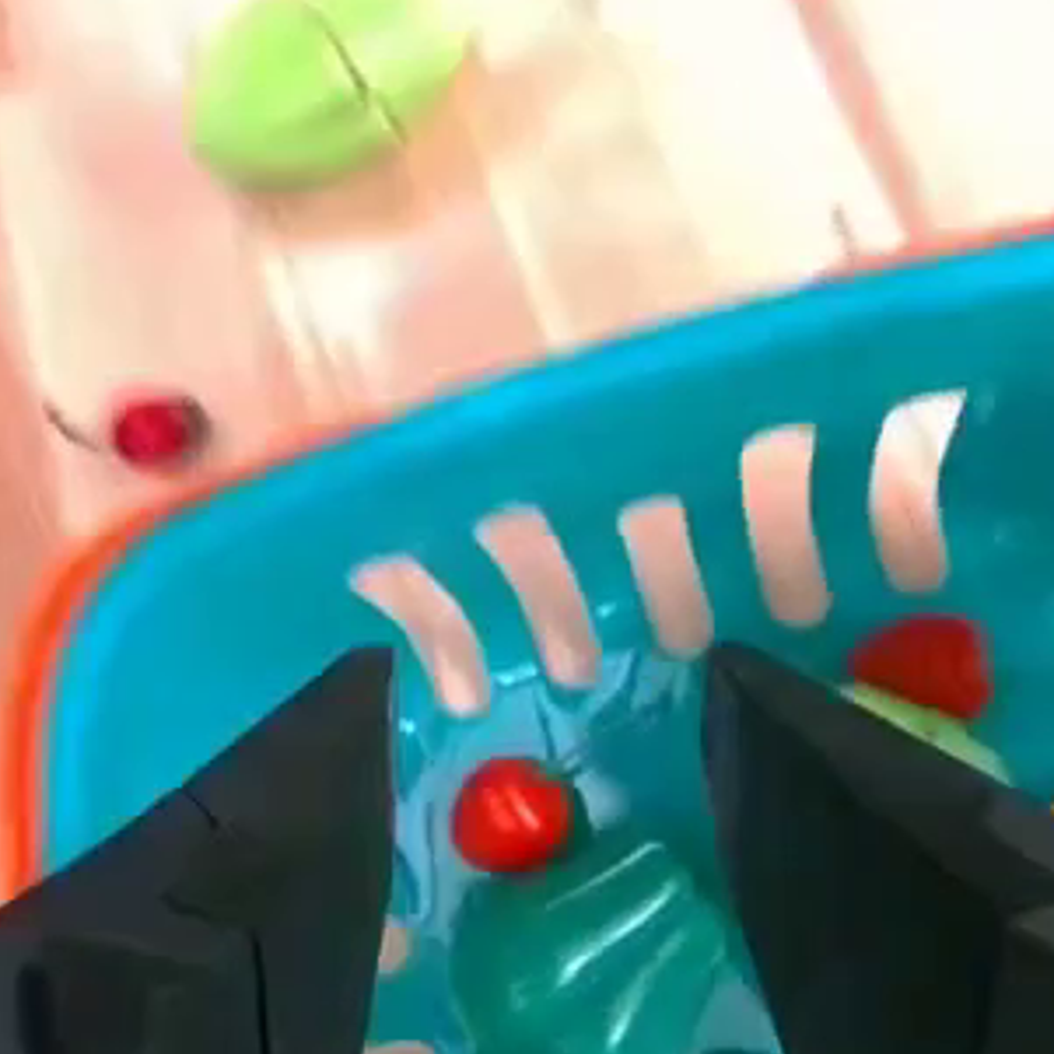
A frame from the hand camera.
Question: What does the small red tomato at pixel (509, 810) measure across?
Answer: about 3 centimeters

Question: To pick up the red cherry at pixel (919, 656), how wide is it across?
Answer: about 2 centimeters

